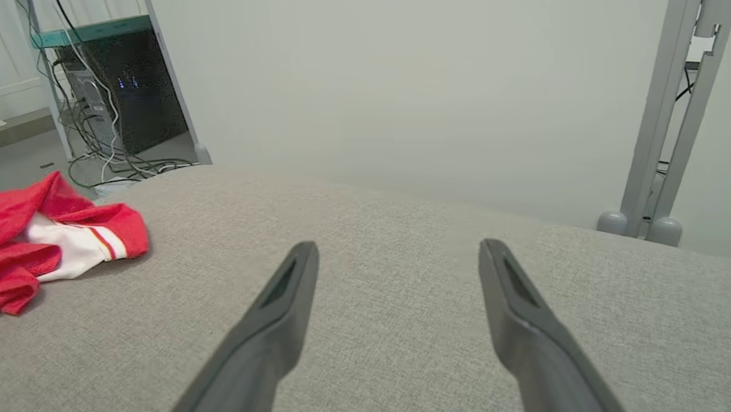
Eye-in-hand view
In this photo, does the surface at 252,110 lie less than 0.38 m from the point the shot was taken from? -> No.
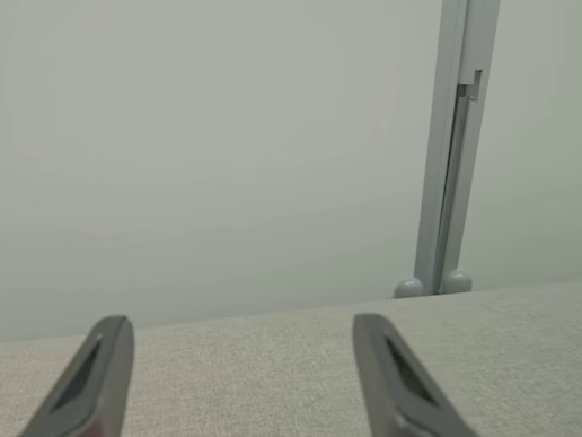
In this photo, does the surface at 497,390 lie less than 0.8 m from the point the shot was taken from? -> Yes.
